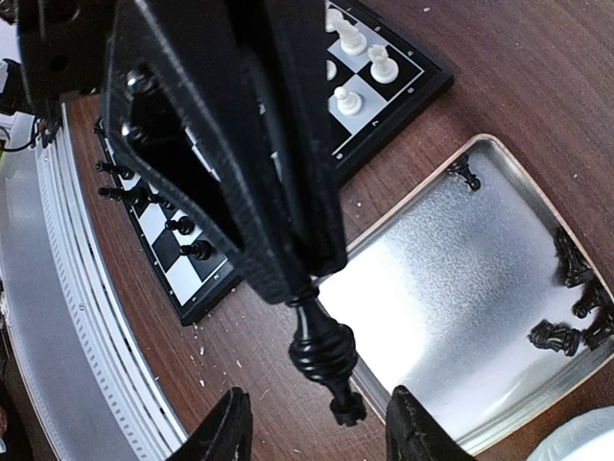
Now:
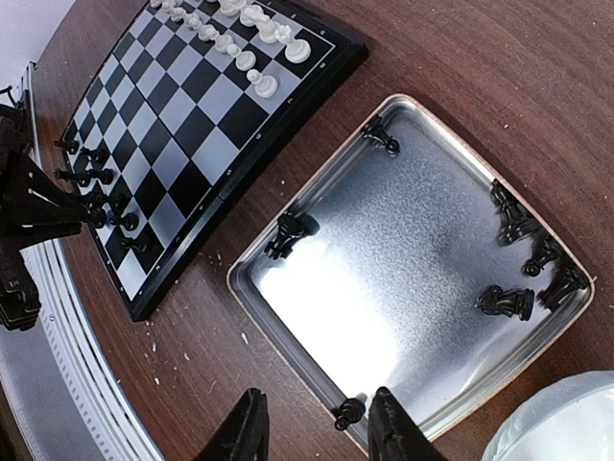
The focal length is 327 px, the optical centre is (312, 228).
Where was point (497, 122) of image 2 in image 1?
[568, 171]
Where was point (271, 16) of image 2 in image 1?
[354, 25]
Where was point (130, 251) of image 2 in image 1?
[185, 257]
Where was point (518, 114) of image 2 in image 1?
[587, 166]
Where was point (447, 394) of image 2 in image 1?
[492, 413]
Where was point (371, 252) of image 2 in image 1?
[443, 283]
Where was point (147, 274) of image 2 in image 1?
[203, 281]
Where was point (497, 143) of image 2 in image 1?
[566, 192]
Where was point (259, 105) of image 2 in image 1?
[340, 121]
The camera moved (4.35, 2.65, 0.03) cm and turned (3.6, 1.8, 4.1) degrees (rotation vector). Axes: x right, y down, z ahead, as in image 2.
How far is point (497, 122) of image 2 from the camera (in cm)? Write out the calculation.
Same point in image 1: (568, 171)
Lens distortion: too large to triangulate
Estimated depth: about 16.8 cm
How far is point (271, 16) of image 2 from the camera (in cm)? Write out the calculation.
Same point in image 1: (354, 25)
Lens distortion: too large to triangulate
Estimated depth: about 21.2 cm
